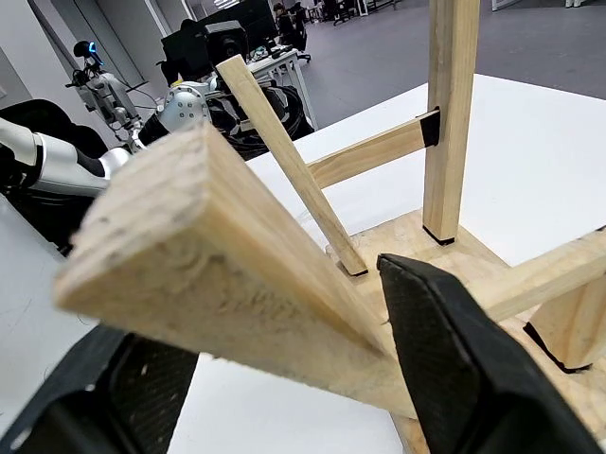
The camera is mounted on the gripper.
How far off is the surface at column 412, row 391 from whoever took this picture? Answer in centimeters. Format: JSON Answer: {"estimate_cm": 8.2}
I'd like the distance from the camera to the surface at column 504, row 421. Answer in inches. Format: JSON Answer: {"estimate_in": 2.7}
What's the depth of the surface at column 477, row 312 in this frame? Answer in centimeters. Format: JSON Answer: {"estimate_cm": 6.6}
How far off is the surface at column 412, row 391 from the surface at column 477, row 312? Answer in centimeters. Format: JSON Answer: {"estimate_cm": 3.2}
